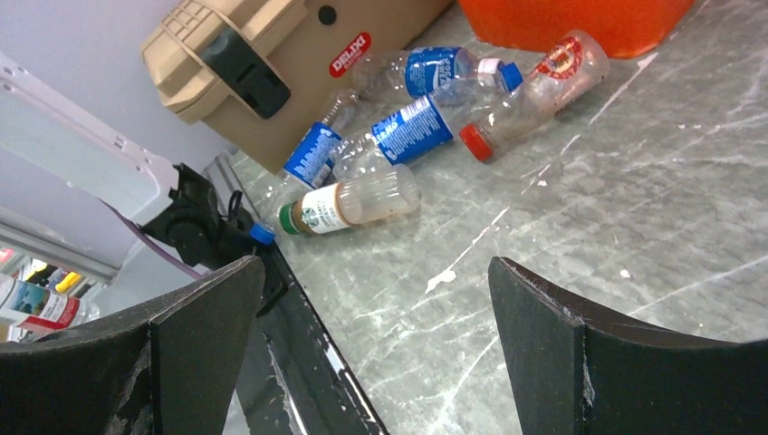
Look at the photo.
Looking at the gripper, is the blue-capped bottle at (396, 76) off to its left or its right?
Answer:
right
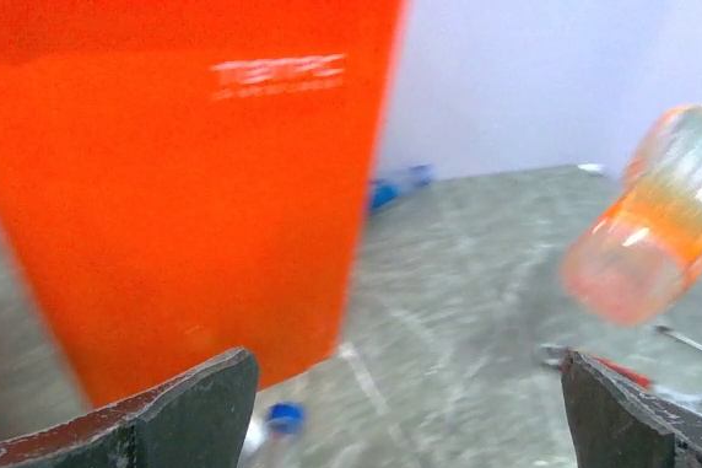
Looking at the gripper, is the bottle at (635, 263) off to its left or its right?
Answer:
right
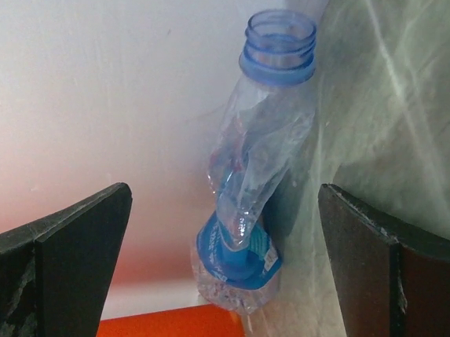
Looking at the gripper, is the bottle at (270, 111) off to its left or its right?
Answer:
right
